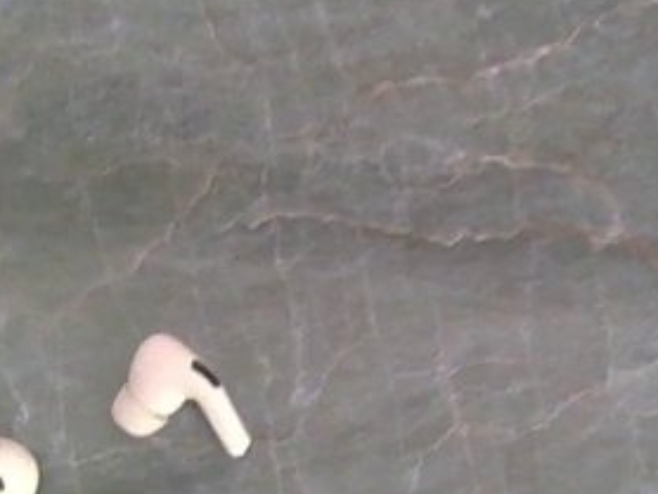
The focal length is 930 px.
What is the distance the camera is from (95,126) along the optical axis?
0.228 meters

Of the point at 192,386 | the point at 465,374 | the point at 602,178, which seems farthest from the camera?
the point at 602,178

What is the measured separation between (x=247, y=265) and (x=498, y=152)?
73 mm

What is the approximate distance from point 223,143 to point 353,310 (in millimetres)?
52

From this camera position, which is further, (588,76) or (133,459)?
(588,76)

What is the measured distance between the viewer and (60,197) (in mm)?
221

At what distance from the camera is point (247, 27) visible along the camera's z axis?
0.241 m

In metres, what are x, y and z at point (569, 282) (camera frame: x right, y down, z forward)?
(0.062, 0.009, 0.238)

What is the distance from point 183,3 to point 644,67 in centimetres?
12.6

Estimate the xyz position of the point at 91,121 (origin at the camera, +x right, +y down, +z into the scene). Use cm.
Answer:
(-5.6, -2.9, 22.8)

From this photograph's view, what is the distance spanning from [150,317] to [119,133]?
4.6 centimetres

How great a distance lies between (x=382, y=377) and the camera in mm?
223

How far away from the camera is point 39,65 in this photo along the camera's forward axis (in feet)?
0.752

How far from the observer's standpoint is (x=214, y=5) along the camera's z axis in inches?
9.50

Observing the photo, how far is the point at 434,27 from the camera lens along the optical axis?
0.823ft

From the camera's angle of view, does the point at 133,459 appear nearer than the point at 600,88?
Yes

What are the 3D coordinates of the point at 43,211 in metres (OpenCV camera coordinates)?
(-0.066, -0.008, 0.220)

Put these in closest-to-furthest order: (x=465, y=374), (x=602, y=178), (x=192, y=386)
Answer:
(x=192, y=386) < (x=465, y=374) < (x=602, y=178)

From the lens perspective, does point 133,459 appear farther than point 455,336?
No

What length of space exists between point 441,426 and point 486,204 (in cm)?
5.9

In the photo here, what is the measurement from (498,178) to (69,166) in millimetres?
106

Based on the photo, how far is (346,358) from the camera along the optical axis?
22.2cm

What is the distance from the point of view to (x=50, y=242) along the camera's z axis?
0.218 meters
